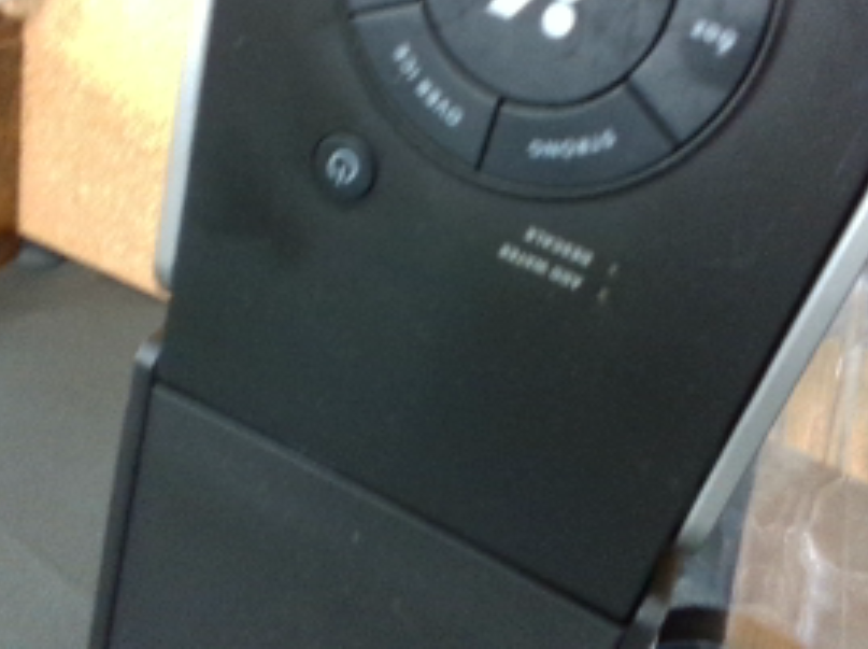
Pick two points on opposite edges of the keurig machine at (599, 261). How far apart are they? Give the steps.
Real size ~ 12.9 cm
Endpoints: (159, 261), (863, 261)
Size in pixels = 863 - 159 = 704 px
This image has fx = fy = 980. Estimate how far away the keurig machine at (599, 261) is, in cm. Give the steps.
Distance from the camera = focal length * real size / size in pixels = 980 * 12.9 / 704 = 18.0 cm
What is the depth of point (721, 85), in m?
0.143
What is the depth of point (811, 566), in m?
0.236
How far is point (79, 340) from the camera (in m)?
0.566
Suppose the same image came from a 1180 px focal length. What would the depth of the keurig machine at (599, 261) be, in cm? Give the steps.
Distance from the camera = focal length * real size / size in pixels = 1180 * 12.9 / 704 = 21.6 cm
